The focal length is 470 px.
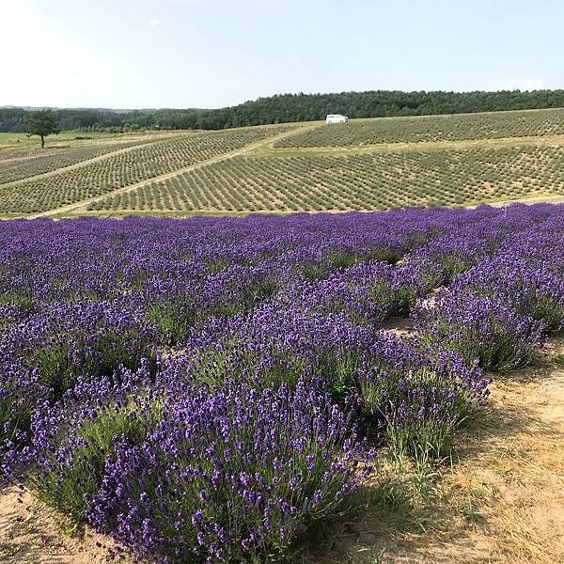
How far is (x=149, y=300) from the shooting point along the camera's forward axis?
5223mm

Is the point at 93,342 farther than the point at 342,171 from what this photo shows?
No

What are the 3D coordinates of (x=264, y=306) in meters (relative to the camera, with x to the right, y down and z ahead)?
(-0.16, 0.24, 4.48)

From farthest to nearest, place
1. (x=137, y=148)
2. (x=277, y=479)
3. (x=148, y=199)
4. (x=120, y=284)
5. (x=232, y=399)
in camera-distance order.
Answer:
(x=137, y=148) → (x=148, y=199) → (x=120, y=284) → (x=232, y=399) → (x=277, y=479)

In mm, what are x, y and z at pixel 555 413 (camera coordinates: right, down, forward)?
(1986, 953, 3439)

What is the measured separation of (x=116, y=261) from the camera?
7504 millimetres

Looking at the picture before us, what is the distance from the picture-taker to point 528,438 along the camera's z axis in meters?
3.11

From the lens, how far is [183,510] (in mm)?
2105

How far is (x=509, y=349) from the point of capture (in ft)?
13.4

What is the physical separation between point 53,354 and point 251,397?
6.53 feet

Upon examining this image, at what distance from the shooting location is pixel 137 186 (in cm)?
4450

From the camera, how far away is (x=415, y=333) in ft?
15.6

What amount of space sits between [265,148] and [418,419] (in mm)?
64731

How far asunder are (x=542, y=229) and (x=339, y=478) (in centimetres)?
839

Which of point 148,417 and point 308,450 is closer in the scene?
point 308,450

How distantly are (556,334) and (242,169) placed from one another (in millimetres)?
47439

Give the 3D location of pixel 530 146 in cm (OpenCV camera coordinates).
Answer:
(2393, -1307, 4553)

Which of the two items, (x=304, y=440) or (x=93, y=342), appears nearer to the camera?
(x=304, y=440)

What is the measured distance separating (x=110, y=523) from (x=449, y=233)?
8726 mm

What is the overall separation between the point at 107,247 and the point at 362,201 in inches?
974

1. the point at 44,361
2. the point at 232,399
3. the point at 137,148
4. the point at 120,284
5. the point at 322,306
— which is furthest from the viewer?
the point at 137,148

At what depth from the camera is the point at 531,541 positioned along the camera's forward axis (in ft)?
7.30

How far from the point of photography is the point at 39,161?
66.0 m
